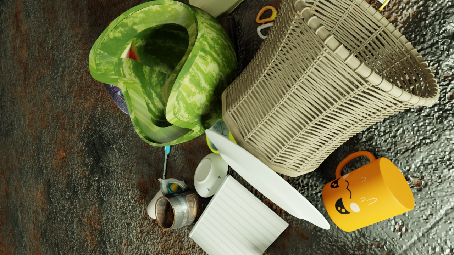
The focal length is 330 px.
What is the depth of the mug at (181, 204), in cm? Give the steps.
Endpoints: (173, 178), (173, 229)
Real span ≈ 11.6 cm
Apparent span = 229 - 178 = 51 px
Distance from the camera = focal length × real span / apparent span = 330 × 11.6 / 51 = 75.1 cm
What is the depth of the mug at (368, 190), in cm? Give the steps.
Endpoints: (324, 205), (404, 177)
Real span ≈ 12.6 cm
Apparent span = √((404 - 324)² + (205 - 177)²) = 85 px
Distance from the camera = focal length × real span / apparent span = 330 × 12.6 / 85 = 48.9 cm
